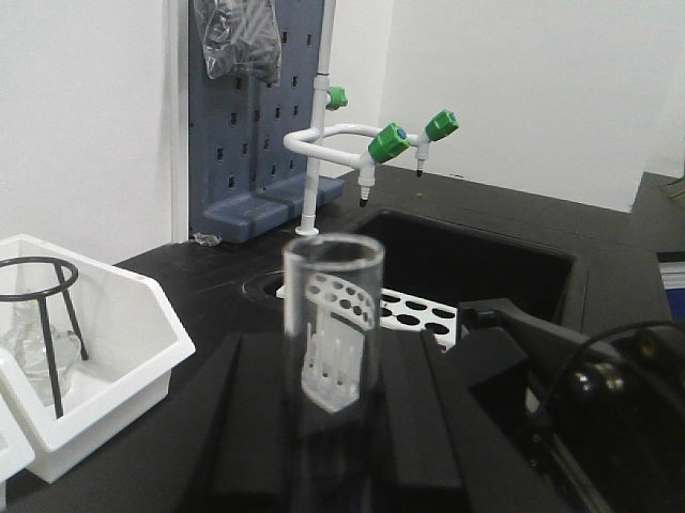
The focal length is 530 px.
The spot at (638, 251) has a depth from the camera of 1072 mm.
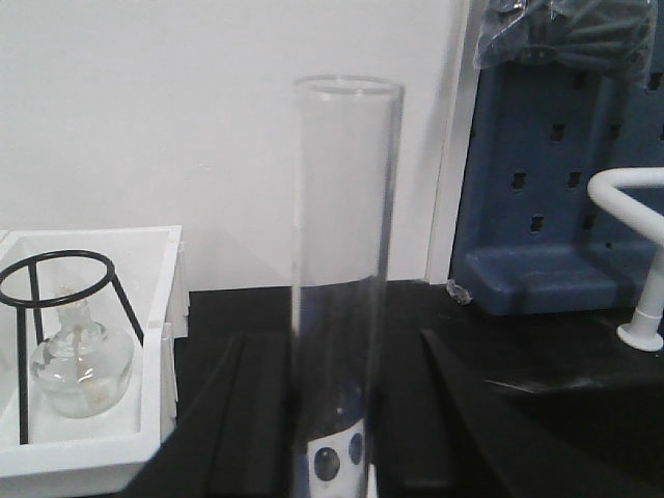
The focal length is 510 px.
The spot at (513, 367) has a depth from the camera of 507 mm.
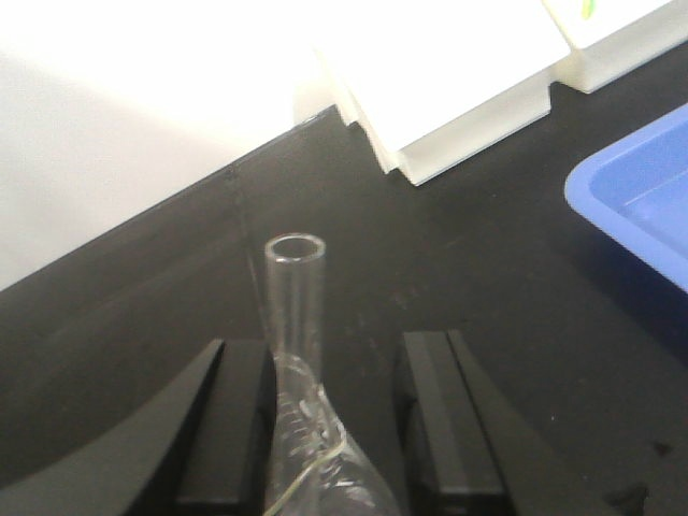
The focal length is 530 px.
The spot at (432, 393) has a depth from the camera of 93 mm.
